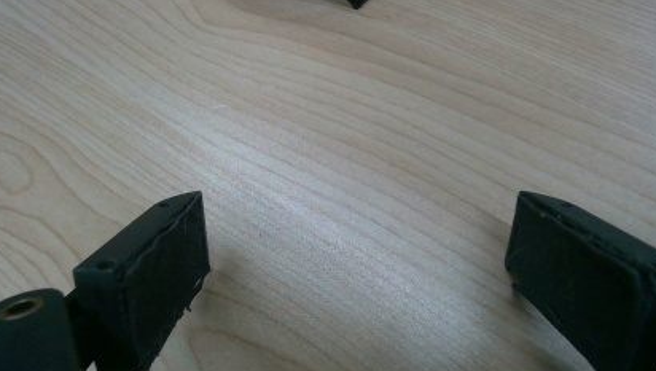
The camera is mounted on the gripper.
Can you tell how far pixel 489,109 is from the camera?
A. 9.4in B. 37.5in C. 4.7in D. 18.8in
C

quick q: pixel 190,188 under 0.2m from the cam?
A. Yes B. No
A

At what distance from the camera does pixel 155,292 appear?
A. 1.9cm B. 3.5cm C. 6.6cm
C

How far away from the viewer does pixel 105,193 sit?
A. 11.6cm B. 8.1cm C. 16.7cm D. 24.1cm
A

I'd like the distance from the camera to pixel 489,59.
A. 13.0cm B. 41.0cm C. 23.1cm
A

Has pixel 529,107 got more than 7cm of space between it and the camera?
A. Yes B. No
A

